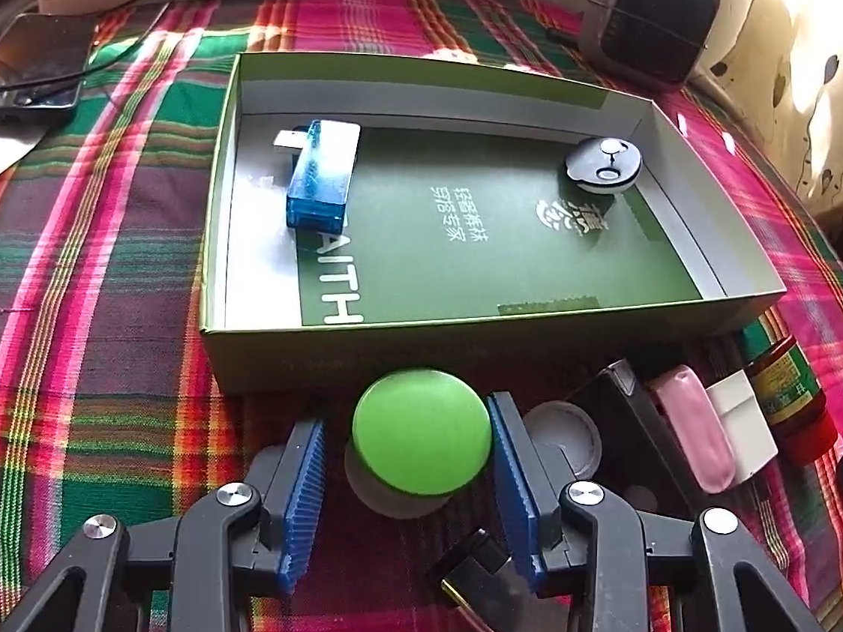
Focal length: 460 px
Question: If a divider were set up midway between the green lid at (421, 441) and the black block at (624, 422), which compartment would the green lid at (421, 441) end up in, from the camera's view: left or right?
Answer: left

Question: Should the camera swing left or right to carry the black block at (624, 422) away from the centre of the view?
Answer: left

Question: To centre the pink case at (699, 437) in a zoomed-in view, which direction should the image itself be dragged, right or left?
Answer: left

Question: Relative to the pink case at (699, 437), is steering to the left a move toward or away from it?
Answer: away from

